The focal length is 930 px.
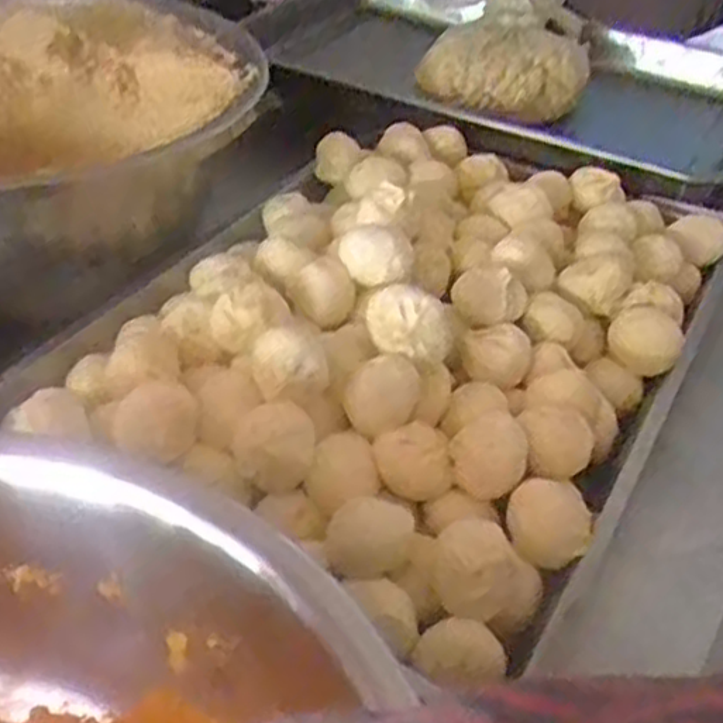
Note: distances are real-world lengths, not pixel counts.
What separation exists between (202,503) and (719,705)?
9.14 inches

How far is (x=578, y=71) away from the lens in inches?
40.12

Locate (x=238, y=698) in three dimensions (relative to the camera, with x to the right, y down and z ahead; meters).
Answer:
(-0.057, 0.158, 0.434)

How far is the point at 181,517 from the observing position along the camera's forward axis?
1.364 ft

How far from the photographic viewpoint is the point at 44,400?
0.561 m

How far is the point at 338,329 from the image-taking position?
680 millimetres

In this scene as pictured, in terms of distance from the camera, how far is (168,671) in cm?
45.7

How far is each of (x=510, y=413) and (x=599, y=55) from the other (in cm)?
80.3

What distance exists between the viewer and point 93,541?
0.441 meters

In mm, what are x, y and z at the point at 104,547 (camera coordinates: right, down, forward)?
(-122, 88, 442)

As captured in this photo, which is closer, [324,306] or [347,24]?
[324,306]

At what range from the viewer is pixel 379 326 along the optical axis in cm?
59.1

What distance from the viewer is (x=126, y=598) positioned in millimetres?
452

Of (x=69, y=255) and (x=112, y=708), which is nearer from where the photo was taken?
(x=112, y=708)

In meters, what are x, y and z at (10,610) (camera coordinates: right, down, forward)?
(-0.175, 0.124, 0.463)

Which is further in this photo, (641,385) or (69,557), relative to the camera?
(641,385)

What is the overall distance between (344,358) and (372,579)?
0.212 metres

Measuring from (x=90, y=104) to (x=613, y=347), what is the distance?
1.534ft

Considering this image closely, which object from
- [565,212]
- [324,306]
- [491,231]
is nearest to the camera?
[324,306]

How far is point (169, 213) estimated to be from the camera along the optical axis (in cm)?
73.2

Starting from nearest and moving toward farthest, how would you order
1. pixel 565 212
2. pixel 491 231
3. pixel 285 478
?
pixel 285 478
pixel 491 231
pixel 565 212

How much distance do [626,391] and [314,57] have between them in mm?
835

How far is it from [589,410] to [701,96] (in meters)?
0.717
